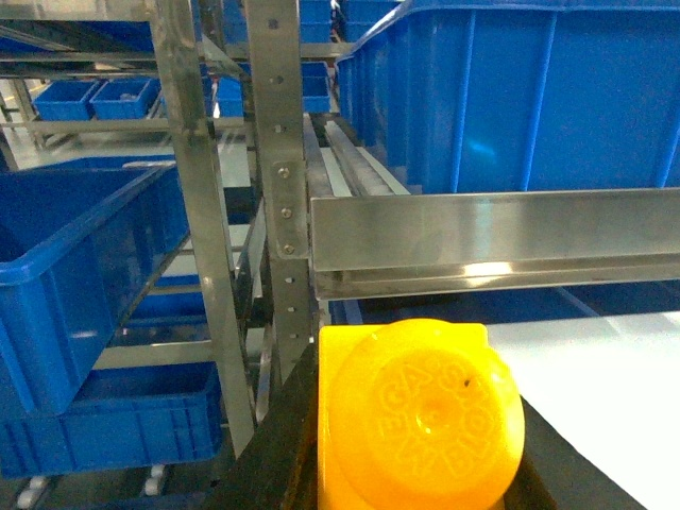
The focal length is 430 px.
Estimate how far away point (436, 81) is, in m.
0.347
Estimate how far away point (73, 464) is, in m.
0.819
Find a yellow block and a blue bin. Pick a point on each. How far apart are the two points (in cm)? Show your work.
Yellow block: at (421, 417), depth: about 6.4 cm
Blue bin: at (147, 414), depth: about 79.3 cm
Gap across the image: about 46.8 cm
Depth gap = 79.3 - 6.4 = 72.9 cm
Distance = sqrt(gap across the image^2 + depth gap^2) = sqrt(46.8^2 + 72.9^2) = 86.6 cm
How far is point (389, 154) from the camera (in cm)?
52.0
